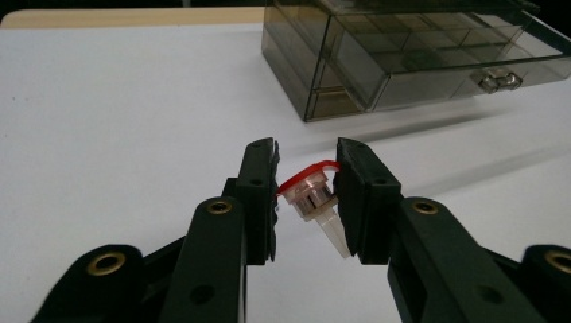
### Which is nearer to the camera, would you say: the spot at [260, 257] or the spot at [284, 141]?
the spot at [260, 257]

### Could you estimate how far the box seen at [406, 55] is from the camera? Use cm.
~25.2cm

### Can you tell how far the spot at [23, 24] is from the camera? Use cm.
~34.1cm

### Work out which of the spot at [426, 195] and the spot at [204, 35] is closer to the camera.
the spot at [426, 195]

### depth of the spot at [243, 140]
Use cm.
~25.6cm

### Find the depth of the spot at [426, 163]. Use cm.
~27.1cm

